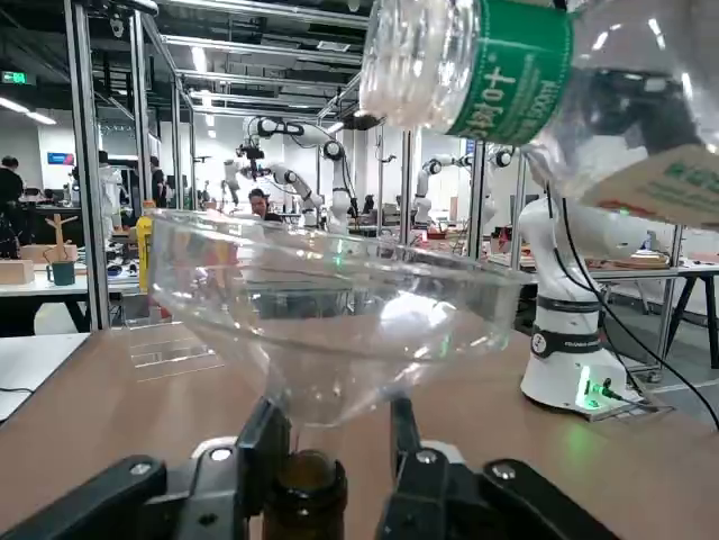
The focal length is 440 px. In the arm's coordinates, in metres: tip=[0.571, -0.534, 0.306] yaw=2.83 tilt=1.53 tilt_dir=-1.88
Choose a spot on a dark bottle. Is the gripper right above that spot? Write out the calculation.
Dark bottle: pixel (306, 505)
Where the gripper would land: (338, 464)
Offset right in the picture ≈ -0.009 m
Offset up in the picture ≈ -0.017 m
Picture right, in the arm's axes = (cos(yaw), sin(yaw)) = (cos(2.83), sin(2.83)) = (-0.952, 0.307)
Picture up, in the arm's axes = (-sin(yaw), cos(yaw)) = (-0.307, -0.952)
Move = offset right · picture right + offset up · picture up = -0.009 · (-0.952, 0.307) + (-0.017) · (-0.307, -0.952) = (0.014, 0.013) m
Target = tip + move = (0.571, -0.534) + (0.014, 0.013) = (0.585, -0.521) m
Distance to move = √(0.014² + 0.013²) = 0.019 m
Lined up (within 0.02 m)? 0.019 < 0.02, so yes
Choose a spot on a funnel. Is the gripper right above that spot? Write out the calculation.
Funnel: pixel (333, 321)
Where the gripper would land: (338, 464)
Offset right in the picture ≈ 0.002 m
Offset up in the picture ≈ -0.042 m (measured parallel to the ground, though from here the point appears above the landing spot)
Picture right, in the arm's axes = (cos(yaw), sin(yaw)) = (cos(2.83), sin(2.83)) = (-0.952, 0.307)
Picture up, in the arm's axes = (-sin(yaw), cos(yaw)) = (-0.307, -0.952)
Move = offset right · picture right + offset up · picture up = 0.002 · (-0.952, 0.307) + (-0.042) · (-0.307, -0.952) = (0.011, 0.041) m
Target = tip + move = (0.571, -0.534) + (0.011, 0.041) = (0.582, -0.493) m
Distance to move = √(0.011² + 0.041²) = 0.042 m
Lined up (within 0.02 m)? 0.042 ≥ 0.02, so no
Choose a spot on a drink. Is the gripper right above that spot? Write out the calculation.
Drink: pixel (604, 89)
Where the gripper would land: (338, 464)
Offset right in the picture ≈ 0.114 m
Offset up in the picture ≈ 0.060 m
Picture right, in the arm's axes = (cos(yaw), sin(yaw)) = (cos(2.83), sin(2.83)) = (-0.952, 0.307)
Picture up, in the arm's axes = (-sin(yaw), cos(yaw)) = (-0.307, -0.952)
Move = offset right · picture right + offset up · picture up = 0.114 · (-0.952, 0.307) + 0.060 · (-0.307, -0.952) = (-0.127, -0.022) m
Target = tip + move = (0.571, -0.534) + (-0.127, -0.022) = (0.444, -0.556) m
Distance to move = √((-0.127)² + (-0.022)²) = 0.129 m
Lined up (within 0.02 m)? 0.129 ≥ 0.02, so no
